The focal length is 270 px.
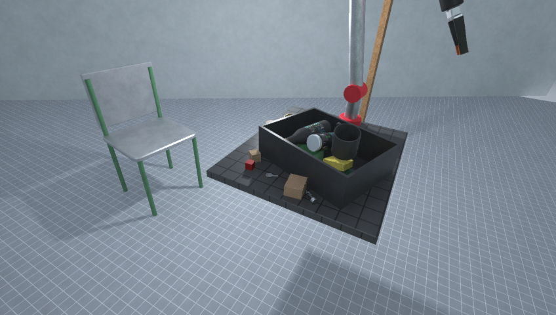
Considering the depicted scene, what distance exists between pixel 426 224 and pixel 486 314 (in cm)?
58.3

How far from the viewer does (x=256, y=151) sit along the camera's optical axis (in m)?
0.996

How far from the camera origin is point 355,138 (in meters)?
0.904

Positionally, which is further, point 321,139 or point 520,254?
point 520,254

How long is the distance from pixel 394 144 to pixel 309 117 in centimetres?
37.2

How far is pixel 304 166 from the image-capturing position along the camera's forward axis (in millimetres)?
866

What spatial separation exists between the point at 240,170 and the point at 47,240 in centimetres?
144.2

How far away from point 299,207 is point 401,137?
0.679 meters

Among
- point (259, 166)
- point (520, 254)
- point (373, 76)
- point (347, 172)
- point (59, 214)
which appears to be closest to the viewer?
point (347, 172)

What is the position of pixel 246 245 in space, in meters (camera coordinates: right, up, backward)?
(-0.186, -0.526, -1.607)

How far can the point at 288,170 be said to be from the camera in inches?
37.12

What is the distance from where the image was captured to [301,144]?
40.23 inches

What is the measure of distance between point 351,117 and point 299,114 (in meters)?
0.309

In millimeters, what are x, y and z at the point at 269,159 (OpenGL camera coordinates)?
(-31, -9, -1008)

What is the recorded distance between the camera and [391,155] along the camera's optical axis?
2.924ft

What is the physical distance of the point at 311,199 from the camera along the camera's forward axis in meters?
0.814

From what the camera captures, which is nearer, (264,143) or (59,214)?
(264,143)

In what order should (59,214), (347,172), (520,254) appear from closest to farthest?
(347,172)
(520,254)
(59,214)

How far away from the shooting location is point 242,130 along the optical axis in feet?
9.285

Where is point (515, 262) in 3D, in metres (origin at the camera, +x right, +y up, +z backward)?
(1.400, -0.616, -1.586)

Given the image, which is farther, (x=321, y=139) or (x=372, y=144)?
(x=372, y=144)

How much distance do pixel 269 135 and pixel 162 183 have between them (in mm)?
1418

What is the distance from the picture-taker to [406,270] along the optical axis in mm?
1509
